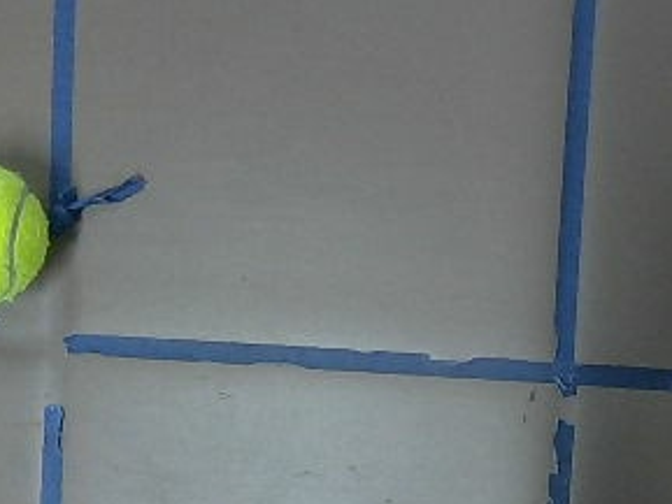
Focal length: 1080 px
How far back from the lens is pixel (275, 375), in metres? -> That's 0.508 metres.
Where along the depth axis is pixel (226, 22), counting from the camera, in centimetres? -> Maybe 51.3 centimetres.
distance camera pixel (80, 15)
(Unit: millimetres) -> I'd say 525 millimetres.
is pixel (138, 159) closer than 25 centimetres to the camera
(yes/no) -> no
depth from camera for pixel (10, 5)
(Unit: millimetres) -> The depth is 531 millimetres.
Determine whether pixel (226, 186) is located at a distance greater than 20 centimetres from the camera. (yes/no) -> yes
